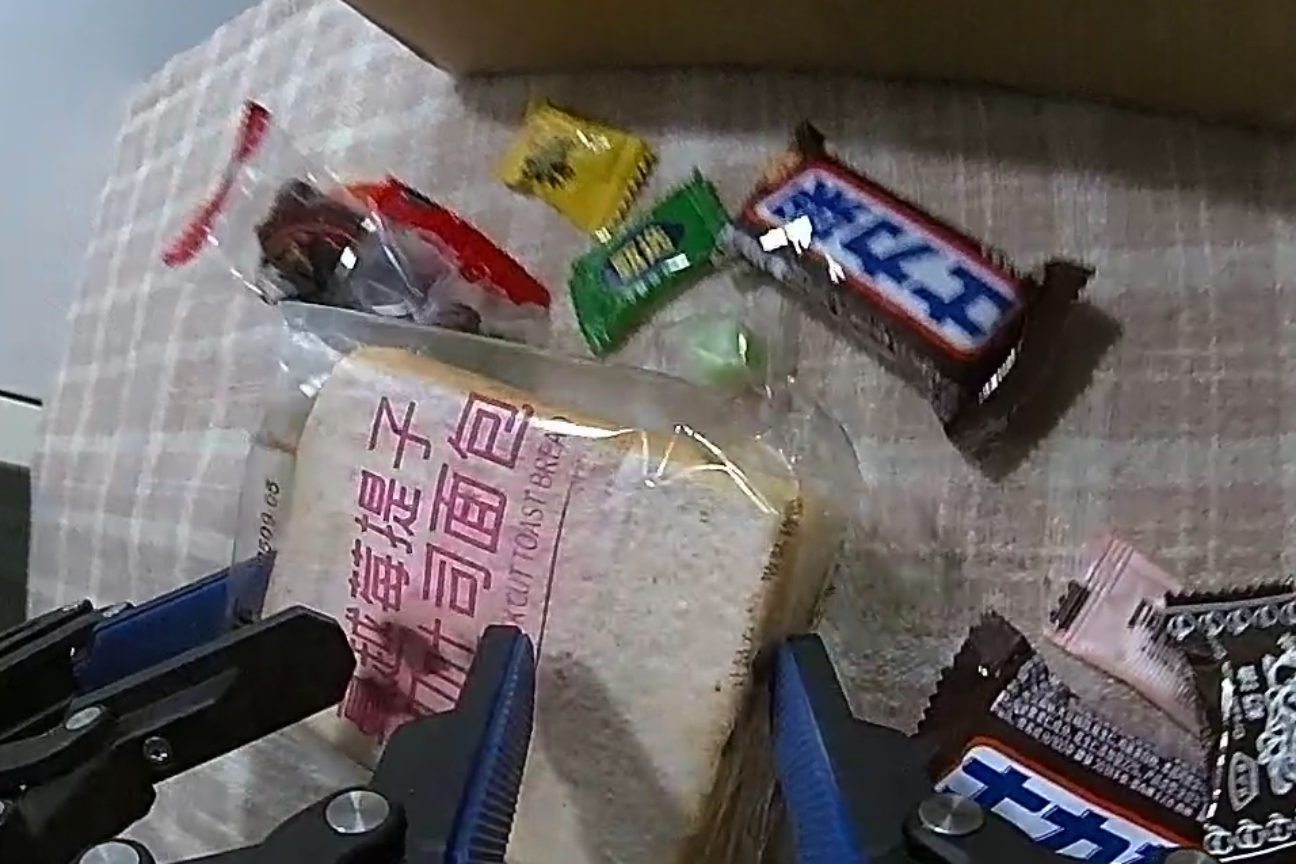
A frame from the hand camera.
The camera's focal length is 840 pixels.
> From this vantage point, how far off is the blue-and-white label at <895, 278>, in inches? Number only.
6
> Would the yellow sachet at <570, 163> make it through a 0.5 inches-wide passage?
No.
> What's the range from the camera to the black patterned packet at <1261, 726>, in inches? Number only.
4
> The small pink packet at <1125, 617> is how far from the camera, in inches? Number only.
5
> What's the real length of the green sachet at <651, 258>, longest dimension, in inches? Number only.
2
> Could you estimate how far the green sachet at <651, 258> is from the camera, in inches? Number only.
8
